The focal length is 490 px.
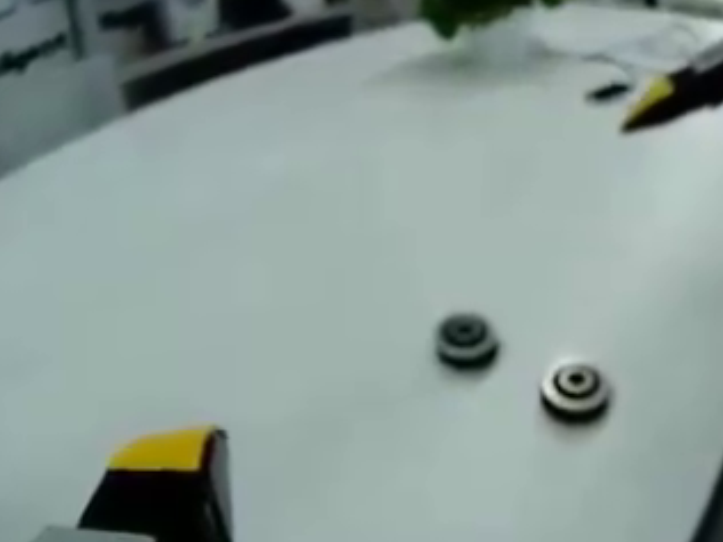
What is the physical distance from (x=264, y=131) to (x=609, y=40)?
0.94 metres

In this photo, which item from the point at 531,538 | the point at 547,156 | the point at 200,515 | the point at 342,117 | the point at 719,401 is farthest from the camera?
the point at 342,117

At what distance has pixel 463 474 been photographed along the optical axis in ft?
0.85

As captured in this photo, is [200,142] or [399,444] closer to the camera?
[399,444]

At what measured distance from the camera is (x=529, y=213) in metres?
0.46

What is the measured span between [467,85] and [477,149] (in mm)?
298

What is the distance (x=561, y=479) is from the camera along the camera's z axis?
0.24 m

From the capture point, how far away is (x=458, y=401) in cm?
30.2

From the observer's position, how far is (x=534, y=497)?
23.8 centimetres

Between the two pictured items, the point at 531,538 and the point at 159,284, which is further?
the point at 159,284

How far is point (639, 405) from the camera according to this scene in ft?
0.87

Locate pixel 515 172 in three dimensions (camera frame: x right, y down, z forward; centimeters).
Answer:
(17.7, -11.3, 53.3)

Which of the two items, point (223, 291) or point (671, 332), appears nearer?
point (671, 332)

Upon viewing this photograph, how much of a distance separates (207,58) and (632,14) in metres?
2.13

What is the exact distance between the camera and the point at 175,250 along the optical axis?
0.50 m

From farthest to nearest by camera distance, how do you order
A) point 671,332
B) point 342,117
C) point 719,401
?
point 342,117 → point 671,332 → point 719,401

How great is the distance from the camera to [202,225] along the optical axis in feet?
1.77

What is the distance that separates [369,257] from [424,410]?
177 millimetres

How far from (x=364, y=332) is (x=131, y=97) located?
2.47 meters

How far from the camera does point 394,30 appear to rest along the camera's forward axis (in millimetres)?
1390

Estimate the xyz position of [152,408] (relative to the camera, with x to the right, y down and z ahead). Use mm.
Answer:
(-161, 105, 333)

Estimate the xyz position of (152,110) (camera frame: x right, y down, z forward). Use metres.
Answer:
(-0.498, -0.339, 1.004)

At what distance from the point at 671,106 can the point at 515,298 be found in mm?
189
